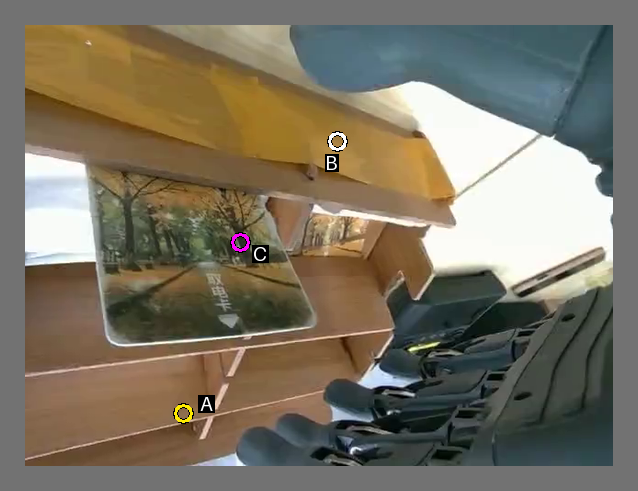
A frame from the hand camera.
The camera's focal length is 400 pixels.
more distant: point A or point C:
point A
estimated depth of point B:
185 mm
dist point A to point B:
155 mm
